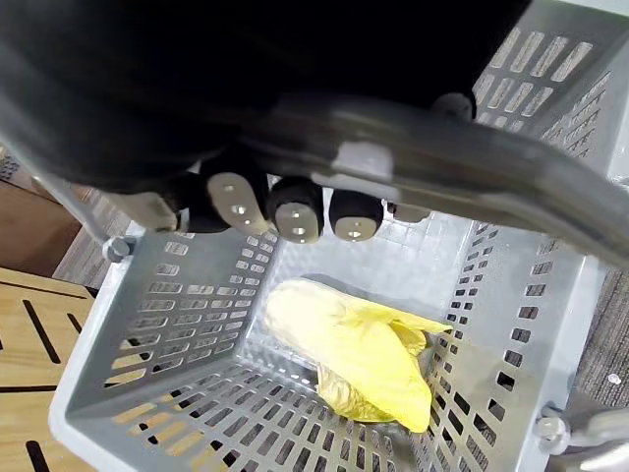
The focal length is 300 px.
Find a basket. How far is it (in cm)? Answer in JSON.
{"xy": [178, 383], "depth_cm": 27.1}
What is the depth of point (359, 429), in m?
0.295
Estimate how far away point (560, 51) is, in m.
0.181
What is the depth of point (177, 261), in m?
0.245
